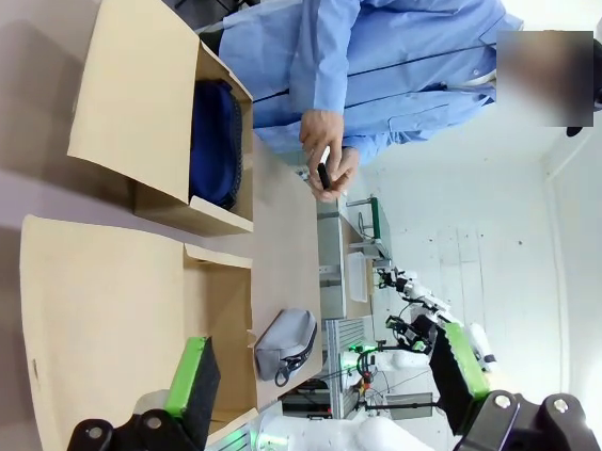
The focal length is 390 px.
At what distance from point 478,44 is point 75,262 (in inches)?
31.75

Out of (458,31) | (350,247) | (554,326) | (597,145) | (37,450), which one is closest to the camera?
(37,450)

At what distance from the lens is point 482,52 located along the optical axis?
703 millimetres

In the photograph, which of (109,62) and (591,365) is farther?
(591,365)

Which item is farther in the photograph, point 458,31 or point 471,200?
point 471,200

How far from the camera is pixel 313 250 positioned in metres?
1.207

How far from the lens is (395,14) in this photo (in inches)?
26.58

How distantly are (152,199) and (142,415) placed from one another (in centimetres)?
39.6

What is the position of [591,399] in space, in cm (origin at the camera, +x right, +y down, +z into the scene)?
(256.4, 150.6, 246.3)

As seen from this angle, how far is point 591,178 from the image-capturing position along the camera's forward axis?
270.0 centimetres

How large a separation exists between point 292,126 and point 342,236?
1.291 meters

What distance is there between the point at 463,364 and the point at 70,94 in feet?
1.440

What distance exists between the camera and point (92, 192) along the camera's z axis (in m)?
0.391

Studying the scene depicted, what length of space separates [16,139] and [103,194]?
131 millimetres

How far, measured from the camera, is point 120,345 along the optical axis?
0.304m

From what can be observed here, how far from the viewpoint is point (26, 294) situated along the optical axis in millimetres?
224

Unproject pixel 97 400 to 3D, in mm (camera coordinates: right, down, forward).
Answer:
(-166, 141, 262)

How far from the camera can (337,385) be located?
2.010 m

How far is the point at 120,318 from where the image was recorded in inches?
12.20

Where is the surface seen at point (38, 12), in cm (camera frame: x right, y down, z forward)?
(-28.0, -23.2, 30.1)

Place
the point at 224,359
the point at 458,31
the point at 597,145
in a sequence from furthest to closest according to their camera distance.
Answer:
1. the point at 597,145
2. the point at 458,31
3. the point at 224,359

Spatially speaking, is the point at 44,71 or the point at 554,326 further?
the point at 554,326

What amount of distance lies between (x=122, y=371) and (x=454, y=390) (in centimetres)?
28.8
